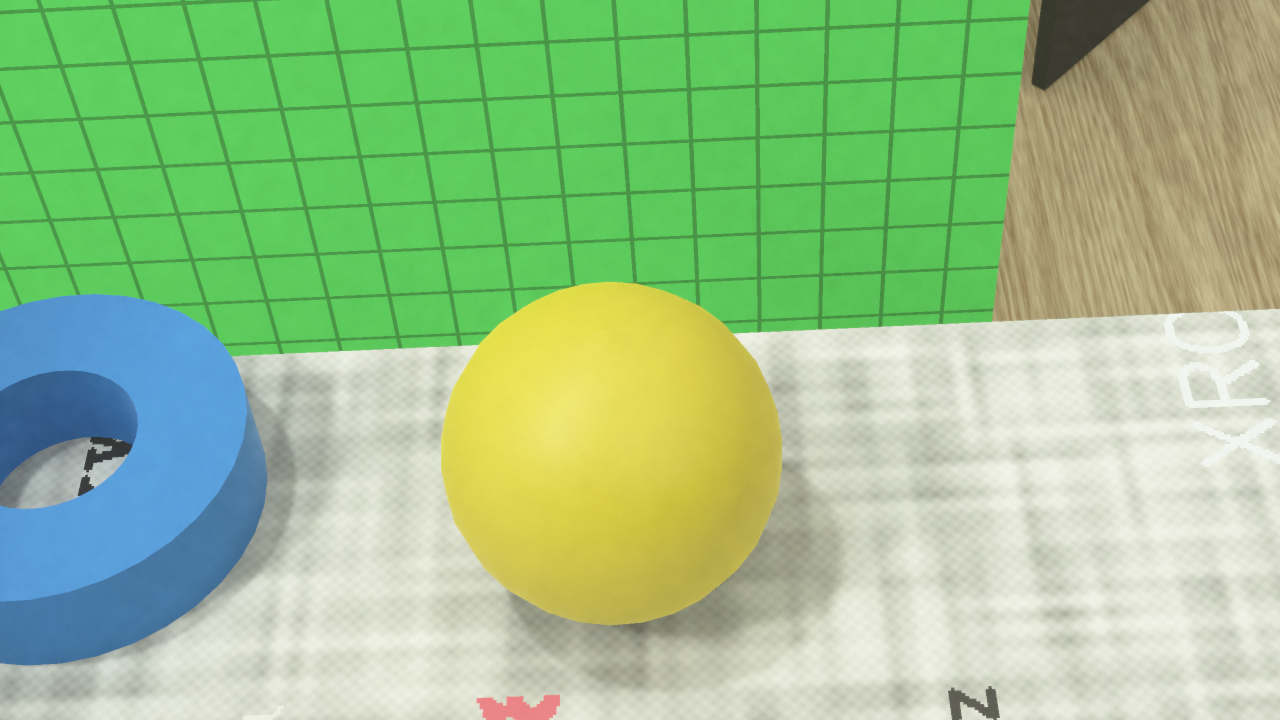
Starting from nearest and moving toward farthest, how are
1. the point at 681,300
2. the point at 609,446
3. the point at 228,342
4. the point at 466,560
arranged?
the point at 609,446, the point at 681,300, the point at 466,560, the point at 228,342

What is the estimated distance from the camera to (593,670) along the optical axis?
33.0 cm

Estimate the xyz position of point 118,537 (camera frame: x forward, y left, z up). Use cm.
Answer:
(33.0, 8.8, -3.0)

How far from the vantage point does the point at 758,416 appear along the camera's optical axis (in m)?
0.310

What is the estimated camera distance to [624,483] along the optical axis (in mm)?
296

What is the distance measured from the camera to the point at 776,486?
0.318 meters

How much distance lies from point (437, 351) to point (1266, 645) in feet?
0.532

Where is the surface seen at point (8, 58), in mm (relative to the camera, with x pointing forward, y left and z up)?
(770, 250, 119)

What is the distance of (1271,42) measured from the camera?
169.8cm

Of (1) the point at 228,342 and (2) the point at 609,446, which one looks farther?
(1) the point at 228,342

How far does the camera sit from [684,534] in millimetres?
301

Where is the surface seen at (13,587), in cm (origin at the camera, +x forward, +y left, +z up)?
(32.4, 10.4, -3.8)

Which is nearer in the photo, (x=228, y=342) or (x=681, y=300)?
(x=681, y=300)

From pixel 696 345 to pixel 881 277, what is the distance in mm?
571

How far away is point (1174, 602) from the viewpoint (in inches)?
13.10

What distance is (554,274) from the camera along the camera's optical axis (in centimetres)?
86.4

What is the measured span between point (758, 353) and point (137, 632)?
0.126 meters

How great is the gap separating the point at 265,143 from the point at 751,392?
1.747 ft

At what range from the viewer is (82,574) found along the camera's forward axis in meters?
0.325

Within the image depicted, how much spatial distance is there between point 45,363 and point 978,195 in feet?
1.781

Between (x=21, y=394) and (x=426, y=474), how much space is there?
76mm

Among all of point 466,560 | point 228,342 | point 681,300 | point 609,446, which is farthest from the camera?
point 228,342

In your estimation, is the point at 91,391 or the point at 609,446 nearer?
the point at 609,446
